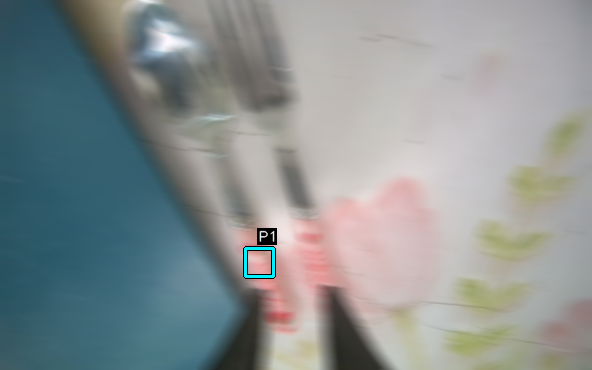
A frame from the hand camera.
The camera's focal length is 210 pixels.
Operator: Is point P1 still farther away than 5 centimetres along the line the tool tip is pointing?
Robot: no
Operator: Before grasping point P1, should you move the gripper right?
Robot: no
